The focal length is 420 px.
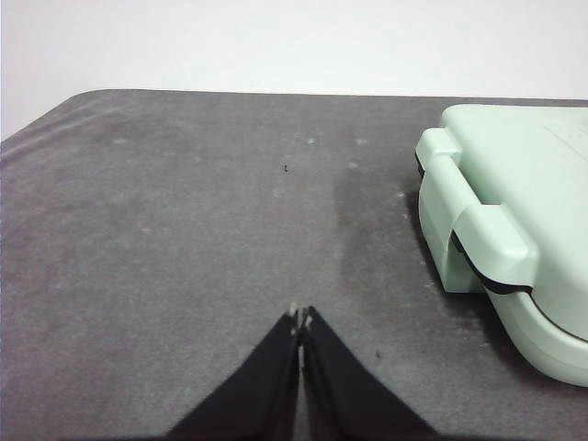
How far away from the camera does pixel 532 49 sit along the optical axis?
2.142 ft

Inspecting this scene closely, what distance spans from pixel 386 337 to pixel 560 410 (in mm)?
99

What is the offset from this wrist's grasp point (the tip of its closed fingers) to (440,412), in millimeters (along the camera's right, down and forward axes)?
(74, 73, 101)

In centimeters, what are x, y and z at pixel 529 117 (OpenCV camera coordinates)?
(19.1, -8.7, 35.1)

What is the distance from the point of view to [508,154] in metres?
0.289

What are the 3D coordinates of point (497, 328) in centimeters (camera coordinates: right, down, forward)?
(12.8, 7.0, 27.3)

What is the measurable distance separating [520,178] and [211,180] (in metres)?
0.287

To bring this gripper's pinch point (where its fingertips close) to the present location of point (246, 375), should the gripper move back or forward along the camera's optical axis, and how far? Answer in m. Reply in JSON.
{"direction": "back", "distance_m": 0.040}

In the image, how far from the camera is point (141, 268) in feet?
1.042

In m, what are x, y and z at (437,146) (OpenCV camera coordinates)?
(0.107, -0.058, 0.327)

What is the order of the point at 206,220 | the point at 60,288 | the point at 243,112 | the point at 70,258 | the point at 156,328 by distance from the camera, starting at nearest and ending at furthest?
the point at 156,328 < the point at 60,288 < the point at 70,258 < the point at 206,220 < the point at 243,112

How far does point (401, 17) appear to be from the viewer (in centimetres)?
63.0

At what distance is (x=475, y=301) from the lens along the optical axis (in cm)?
29.3

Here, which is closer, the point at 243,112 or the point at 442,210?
the point at 442,210

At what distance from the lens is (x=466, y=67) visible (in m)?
0.670

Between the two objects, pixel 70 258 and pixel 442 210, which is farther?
pixel 70 258

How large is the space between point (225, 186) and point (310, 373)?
33.7 cm

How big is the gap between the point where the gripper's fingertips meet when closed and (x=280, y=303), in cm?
16.9

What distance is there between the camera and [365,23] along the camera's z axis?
0.635m

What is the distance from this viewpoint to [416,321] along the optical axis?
0.278 meters

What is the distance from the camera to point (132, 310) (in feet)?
0.925

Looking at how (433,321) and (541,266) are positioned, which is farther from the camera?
(433,321)

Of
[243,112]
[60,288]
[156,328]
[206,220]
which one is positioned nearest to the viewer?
[156,328]

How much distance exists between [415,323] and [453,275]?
0.043 metres

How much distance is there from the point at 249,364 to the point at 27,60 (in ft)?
2.530

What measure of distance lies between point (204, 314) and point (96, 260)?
10.9cm

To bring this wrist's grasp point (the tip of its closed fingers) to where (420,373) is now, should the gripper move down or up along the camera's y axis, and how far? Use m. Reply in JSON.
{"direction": "down", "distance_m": 0.059}
